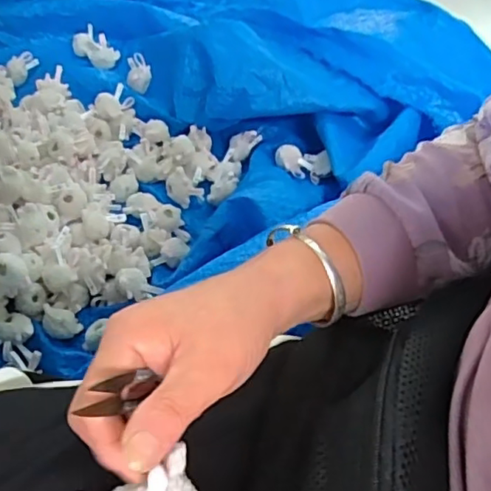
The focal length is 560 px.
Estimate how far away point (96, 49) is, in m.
1.261
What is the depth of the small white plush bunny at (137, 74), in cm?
118.3
